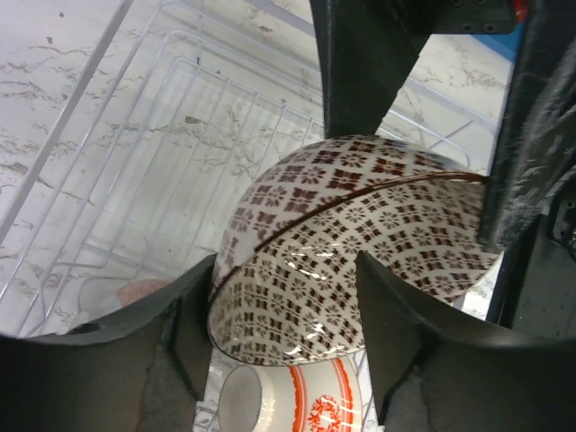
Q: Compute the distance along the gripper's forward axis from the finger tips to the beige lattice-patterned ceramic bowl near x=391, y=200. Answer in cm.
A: 1.5 cm
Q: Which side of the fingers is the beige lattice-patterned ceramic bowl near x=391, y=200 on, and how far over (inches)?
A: right: 1.6 in
